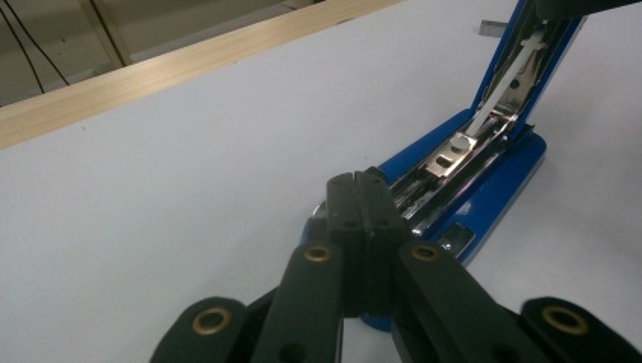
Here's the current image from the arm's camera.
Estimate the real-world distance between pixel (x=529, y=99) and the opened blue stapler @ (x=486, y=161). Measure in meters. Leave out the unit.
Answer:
0.030
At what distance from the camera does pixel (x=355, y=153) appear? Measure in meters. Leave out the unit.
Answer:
0.182
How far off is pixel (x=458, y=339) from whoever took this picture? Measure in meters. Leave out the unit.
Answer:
0.050
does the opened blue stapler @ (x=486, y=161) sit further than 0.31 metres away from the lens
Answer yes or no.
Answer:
No
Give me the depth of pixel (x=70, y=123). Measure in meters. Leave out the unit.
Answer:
0.241
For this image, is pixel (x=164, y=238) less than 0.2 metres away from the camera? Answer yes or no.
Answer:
Yes
